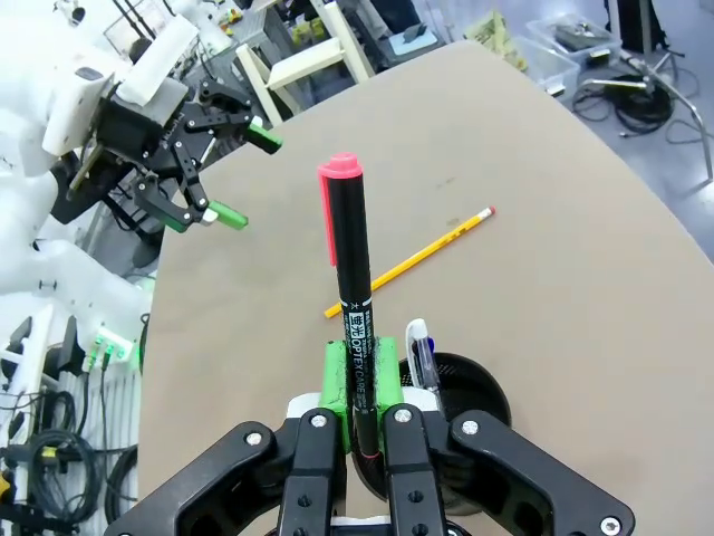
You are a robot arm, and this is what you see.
Seen from the camera, the surface at <311, 209> lies at a depth of 47.5 cm.
Seen from the camera, the whitish pen at <422, 352> lies at a depth of 20.1 cm.
Seen from the camera, the surface at <288, 173> lies at a depth of 54.0 cm.
Seen from the camera, the surface at <539, 497> lies at a depth of 6.9 cm.
